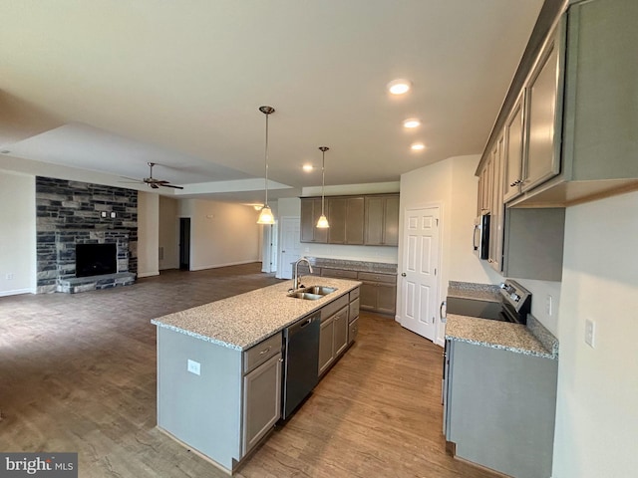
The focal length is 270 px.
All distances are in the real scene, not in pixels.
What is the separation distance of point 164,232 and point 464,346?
33.9 ft

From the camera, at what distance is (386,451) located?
202cm

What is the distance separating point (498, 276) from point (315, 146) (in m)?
2.83

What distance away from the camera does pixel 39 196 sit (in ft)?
19.9

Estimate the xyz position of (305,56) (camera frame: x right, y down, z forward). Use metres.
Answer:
(-0.08, -1.14, 1.70)

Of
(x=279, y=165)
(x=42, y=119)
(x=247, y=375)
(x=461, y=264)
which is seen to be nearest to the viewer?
(x=247, y=375)

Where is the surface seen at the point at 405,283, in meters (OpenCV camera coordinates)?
(1.52, 0.78, 4.81)

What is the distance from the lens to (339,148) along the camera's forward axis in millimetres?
3582

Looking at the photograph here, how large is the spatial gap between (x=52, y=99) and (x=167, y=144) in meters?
1.23

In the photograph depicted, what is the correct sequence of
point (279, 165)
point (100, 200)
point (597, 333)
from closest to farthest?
point (597, 333), point (279, 165), point (100, 200)

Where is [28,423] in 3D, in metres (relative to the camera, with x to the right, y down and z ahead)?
(-2.33, 1.48, 2.19)

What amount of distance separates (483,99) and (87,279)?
8.65 m

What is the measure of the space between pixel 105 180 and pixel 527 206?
28.7ft

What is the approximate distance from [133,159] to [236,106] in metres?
4.19

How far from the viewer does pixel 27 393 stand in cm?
257

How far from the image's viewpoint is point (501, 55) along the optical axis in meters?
1.64

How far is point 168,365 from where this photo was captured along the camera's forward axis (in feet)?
6.76

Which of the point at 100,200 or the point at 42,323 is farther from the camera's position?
the point at 100,200

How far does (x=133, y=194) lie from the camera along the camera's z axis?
7910 mm

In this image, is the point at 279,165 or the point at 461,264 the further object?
the point at 279,165

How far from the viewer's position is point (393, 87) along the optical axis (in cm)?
203

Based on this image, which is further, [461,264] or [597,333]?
[461,264]

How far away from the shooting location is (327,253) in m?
6.73
